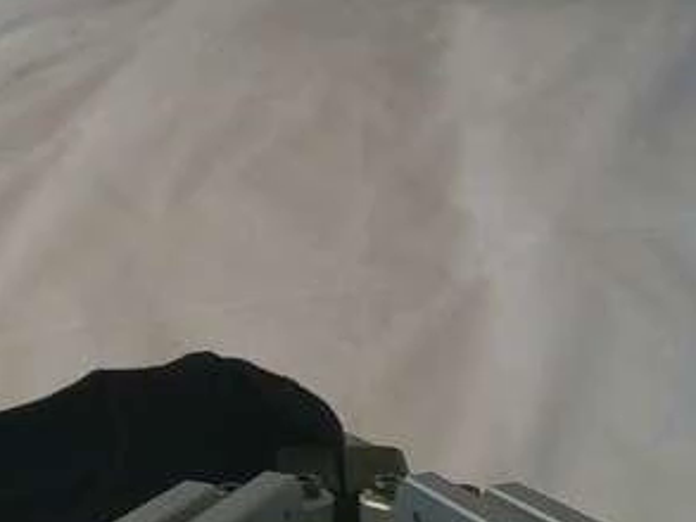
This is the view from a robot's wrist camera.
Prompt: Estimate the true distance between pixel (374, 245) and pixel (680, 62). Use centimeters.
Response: 23.6 cm.

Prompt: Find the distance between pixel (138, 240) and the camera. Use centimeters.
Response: 51.5 cm.

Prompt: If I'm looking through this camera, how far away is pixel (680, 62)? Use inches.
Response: 22.3 in.

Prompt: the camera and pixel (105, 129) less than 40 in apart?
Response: Yes.

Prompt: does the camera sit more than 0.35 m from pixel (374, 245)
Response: Yes.

